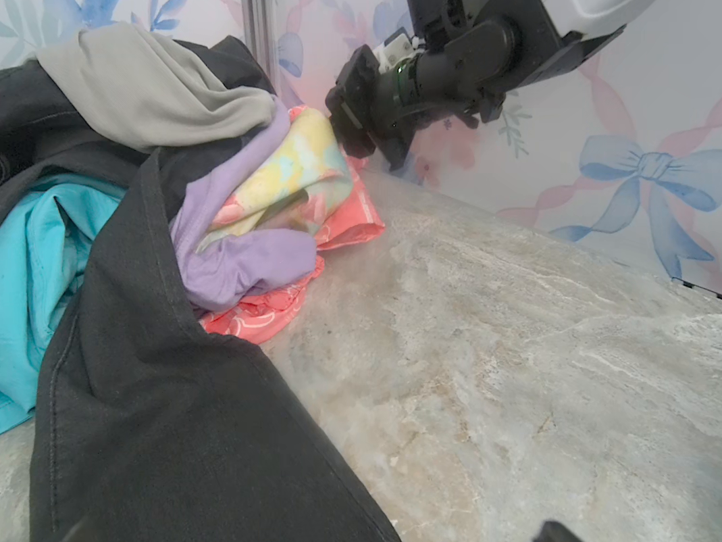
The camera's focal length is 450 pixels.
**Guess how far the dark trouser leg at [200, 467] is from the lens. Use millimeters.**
~306mm

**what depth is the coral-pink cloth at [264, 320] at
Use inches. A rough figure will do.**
~16in

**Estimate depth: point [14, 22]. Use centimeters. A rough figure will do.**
~47cm

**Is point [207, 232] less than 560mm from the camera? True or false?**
true

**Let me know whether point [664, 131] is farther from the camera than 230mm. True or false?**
true

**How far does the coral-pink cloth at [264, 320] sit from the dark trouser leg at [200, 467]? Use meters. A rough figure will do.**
~0.13m

